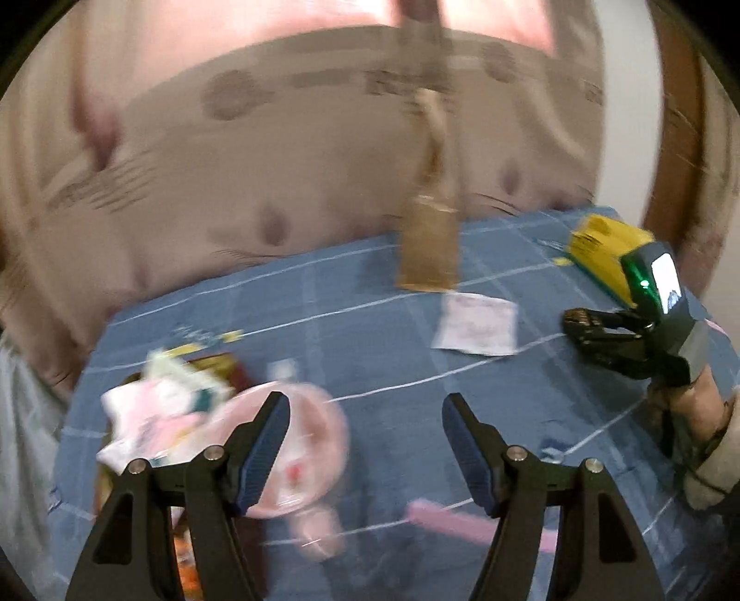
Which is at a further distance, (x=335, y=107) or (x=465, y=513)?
(x=335, y=107)

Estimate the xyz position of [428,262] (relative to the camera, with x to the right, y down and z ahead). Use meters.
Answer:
(0.077, -0.067, 0.332)

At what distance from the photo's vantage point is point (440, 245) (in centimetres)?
31.0

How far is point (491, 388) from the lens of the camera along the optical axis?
249mm

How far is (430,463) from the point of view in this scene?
0.206 meters

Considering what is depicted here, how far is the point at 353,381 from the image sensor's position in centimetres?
27.7

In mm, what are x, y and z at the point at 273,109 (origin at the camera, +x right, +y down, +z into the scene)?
(-128, -289, 300)

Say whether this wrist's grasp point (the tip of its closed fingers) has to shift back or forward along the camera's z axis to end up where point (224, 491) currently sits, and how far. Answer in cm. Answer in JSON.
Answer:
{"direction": "back", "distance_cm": 7.1}

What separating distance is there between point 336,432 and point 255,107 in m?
0.406

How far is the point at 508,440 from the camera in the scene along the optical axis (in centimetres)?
20.8

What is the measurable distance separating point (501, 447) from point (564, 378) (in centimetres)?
23.2

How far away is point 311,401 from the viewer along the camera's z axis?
0.611 feet

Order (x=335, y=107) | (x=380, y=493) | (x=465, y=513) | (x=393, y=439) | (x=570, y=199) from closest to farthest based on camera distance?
(x=465, y=513) → (x=380, y=493) → (x=393, y=439) → (x=335, y=107) → (x=570, y=199)

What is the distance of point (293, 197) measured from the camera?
407mm

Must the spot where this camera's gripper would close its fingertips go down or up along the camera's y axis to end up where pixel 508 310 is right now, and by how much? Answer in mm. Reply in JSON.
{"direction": "up", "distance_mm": 44}

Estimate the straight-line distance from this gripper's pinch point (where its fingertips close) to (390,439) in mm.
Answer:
120

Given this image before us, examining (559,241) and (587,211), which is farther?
(587,211)

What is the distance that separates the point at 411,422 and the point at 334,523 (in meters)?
0.110

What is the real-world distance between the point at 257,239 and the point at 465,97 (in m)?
0.415

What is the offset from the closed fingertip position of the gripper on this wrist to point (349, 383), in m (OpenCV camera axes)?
(-0.015, 0.030, 0.144)

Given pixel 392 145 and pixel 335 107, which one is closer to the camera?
pixel 335 107

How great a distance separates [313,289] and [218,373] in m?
0.182

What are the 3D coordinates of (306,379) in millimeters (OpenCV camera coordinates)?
(-60, 63, 284)

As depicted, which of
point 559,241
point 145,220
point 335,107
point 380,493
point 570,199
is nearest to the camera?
point 380,493

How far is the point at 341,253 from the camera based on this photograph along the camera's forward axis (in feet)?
1.474

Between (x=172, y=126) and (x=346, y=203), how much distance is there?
0.310 m

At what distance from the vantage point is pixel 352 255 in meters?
0.438
